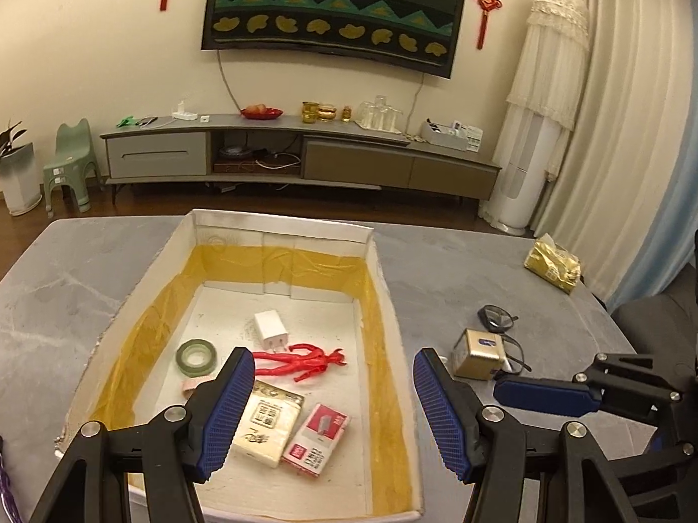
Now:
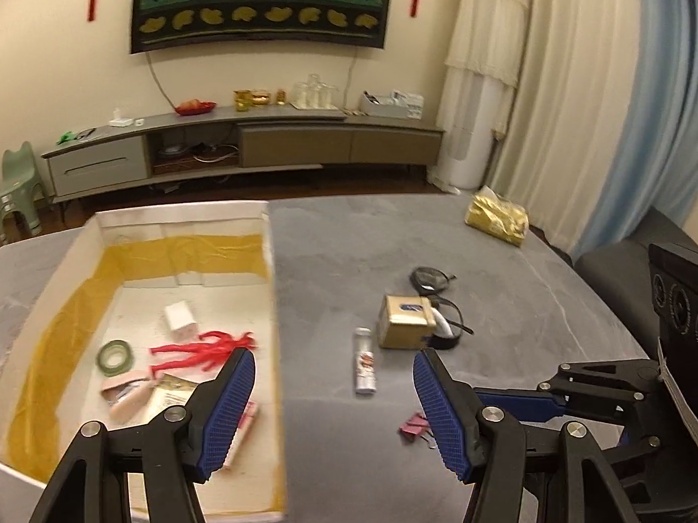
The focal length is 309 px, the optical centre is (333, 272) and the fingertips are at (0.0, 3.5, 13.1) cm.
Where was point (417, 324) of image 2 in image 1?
[491, 358]
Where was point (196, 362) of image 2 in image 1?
[287, 372]
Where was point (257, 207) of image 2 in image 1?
[364, 232]
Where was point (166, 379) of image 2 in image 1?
[260, 386]
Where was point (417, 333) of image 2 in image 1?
[489, 366]
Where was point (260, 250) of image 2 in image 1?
[363, 273]
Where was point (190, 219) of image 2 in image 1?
[294, 233]
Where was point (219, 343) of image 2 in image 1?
[311, 356]
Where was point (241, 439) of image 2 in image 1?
[332, 449]
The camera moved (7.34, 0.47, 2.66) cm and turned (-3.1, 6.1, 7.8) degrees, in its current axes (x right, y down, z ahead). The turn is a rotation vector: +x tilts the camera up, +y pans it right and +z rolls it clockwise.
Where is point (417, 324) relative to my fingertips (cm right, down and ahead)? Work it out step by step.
In image 1: (491, 358)
Lens distortion: too large to triangulate
Depth by eye ≈ 31.7 cm
Right of the camera ≈ 9.0 cm
Down from the camera ≈ 5.5 cm
Offset = (right, down, depth) - fingertips = (9.0, 5.5, 31.7) - (0.0, 3.5, 13.1) = (9.0, 2.0, 18.6) cm
Would the fingertips close on that exact spot? no
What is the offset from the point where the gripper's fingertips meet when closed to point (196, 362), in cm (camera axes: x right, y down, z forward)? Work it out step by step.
In image 1: (287, 372)
Lens distortion: too large to triangulate
Depth by eye ≈ 29.1 cm
Right of the camera ≈ -14.3 cm
Down from the camera ≈ 9.4 cm
Offset = (right, down, depth) - fingertips = (-14.3, 9.4, 29.1) - (0.0, 3.5, 13.1) = (-14.3, 5.9, 16.0) cm
Would the fingertips close on that exact spot? no
